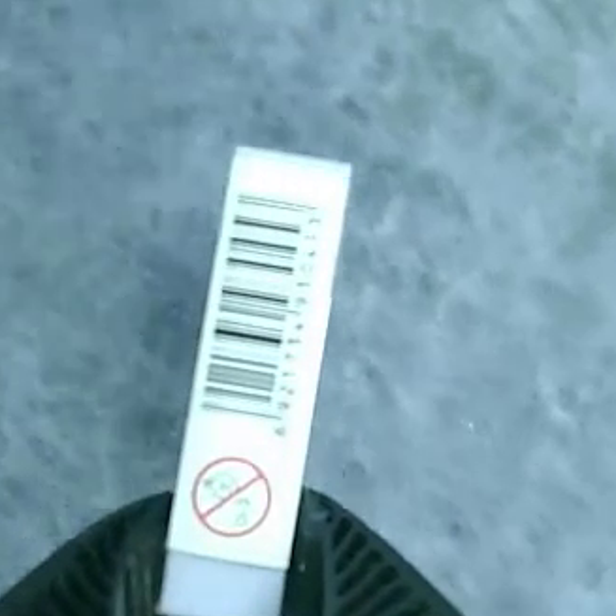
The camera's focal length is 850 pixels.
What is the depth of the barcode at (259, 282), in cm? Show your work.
Physical size ≈ 2.9 cm
Edge pixels: (240, 412), (272, 200)
Size in pixels = √((272 − 240)² + (412 − 200)²) = 214 px
Distance = focal length × physical size / size in pixels = 850 × 2.9 / 214 = 11.5 cm
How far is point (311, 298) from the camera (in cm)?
11.5
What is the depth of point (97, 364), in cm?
14.7
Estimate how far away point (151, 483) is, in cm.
15.1
